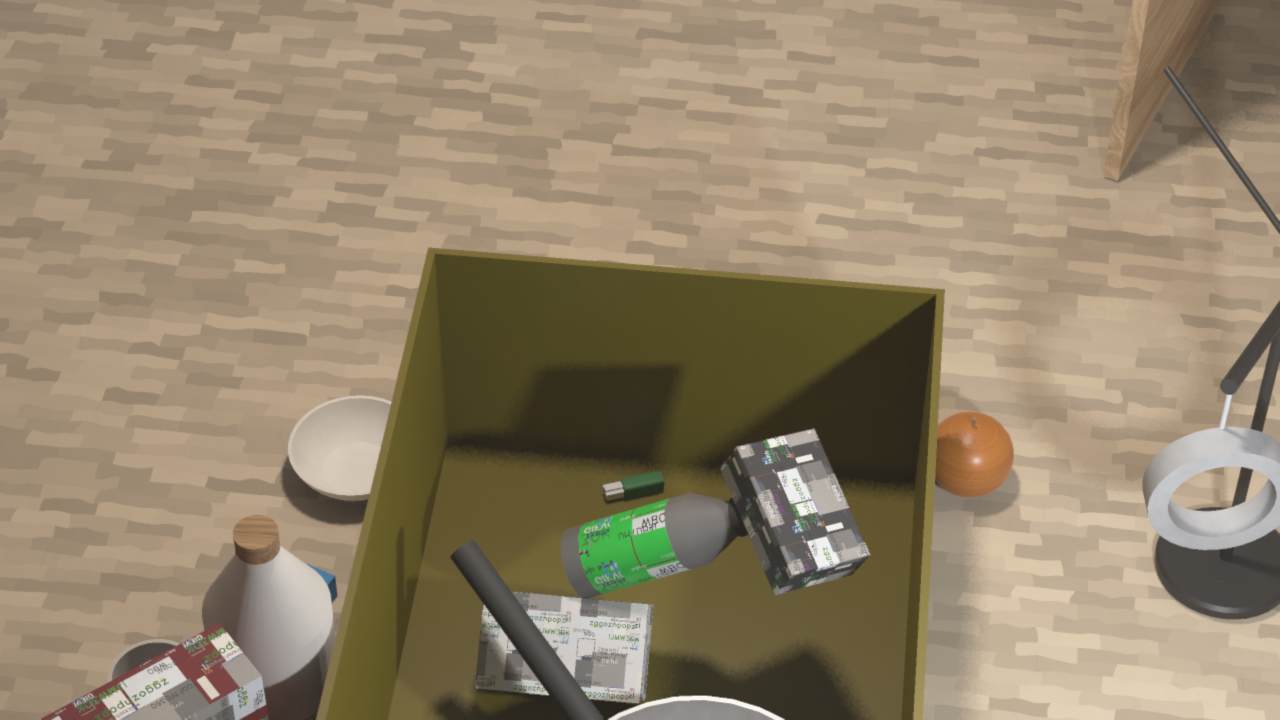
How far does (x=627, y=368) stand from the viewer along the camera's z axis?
87.50 inches

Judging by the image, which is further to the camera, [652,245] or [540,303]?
[652,245]

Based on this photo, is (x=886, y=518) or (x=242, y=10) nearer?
(x=886, y=518)

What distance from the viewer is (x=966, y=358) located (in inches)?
93.79

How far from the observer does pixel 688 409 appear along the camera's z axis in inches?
88.55

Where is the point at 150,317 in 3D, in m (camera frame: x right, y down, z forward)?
(-0.424, -0.037, 2.413)

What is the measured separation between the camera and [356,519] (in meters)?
2.255

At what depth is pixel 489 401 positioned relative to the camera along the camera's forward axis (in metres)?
2.269

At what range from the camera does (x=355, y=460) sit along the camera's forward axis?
7.526ft

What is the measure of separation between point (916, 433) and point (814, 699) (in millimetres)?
246

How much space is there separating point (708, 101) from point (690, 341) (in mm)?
479

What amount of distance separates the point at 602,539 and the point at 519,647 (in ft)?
0.338

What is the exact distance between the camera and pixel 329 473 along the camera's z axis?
2284mm

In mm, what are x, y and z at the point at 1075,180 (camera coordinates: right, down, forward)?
(397, -164, 2538)

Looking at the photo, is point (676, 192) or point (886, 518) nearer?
point (886, 518)

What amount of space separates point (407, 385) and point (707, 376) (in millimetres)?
269

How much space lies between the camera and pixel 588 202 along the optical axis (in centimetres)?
251.6
